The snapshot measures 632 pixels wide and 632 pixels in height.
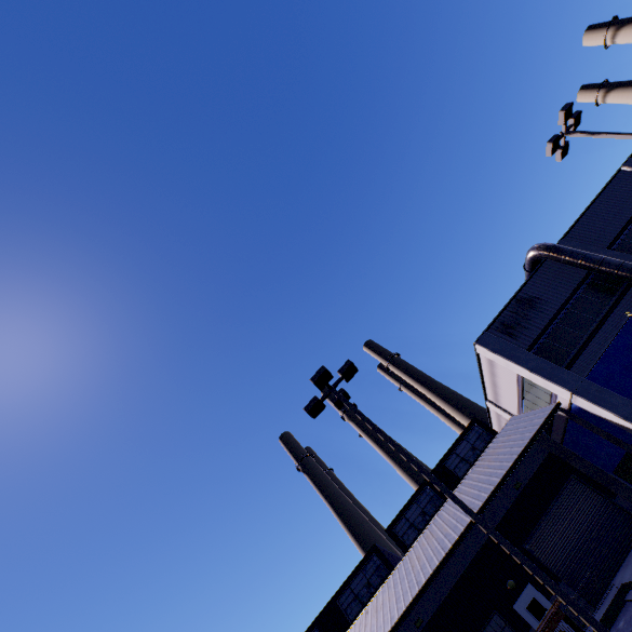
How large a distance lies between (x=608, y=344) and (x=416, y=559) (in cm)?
1495

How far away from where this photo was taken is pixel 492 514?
2094 centimetres

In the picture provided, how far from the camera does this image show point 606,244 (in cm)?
1985

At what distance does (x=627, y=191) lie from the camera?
2126cm

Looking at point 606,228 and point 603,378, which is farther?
point 606,228

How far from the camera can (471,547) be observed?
20491 mm

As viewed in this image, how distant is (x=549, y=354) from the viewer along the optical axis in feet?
58.6

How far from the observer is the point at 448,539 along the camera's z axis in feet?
55.7

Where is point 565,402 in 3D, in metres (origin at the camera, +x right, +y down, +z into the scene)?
(12.79, 4.39, 17.66)

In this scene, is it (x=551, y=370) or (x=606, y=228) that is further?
(x=606, y=228)

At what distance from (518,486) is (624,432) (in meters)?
7.44

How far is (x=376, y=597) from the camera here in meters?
20.5

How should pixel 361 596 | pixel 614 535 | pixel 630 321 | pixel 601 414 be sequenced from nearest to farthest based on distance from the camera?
pixel 601 414, pixel 630 321, pixel 614 535, pixel 361 596

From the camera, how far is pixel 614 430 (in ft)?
53.6

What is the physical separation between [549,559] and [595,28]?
203 feet

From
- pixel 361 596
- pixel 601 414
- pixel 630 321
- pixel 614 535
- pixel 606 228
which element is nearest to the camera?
pixel 601 414

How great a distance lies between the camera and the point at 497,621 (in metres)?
18.4

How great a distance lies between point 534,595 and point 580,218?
2168 centimetres

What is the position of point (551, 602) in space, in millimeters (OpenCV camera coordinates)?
(12059, 14568, 17901)

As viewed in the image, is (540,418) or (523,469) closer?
(540,418)

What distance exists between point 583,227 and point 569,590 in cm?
2006

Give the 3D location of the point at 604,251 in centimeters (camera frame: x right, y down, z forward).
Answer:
(1647, -371, 1946)

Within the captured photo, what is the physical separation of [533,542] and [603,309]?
13499mm
